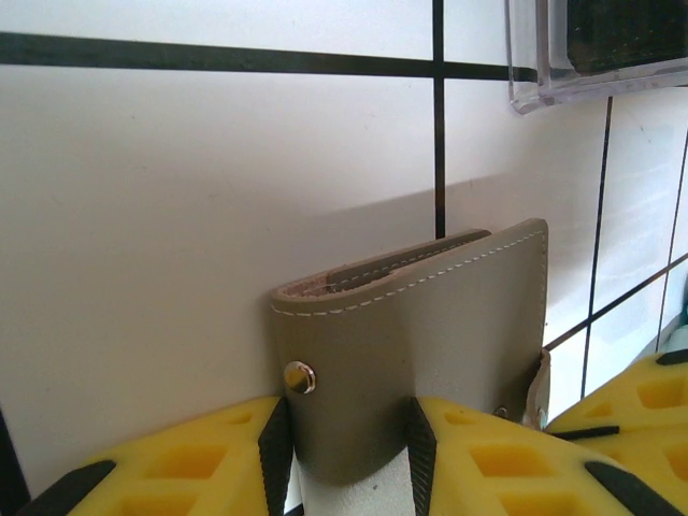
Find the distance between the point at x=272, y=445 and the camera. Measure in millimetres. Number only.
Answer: 79
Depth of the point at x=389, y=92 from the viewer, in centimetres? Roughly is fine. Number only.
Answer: 10
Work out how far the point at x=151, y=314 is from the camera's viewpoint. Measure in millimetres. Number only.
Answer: 73
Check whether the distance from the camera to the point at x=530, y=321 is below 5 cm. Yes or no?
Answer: No.
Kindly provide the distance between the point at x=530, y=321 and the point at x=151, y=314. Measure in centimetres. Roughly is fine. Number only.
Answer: 10
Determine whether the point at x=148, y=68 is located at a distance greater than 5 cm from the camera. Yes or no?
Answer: Yes.
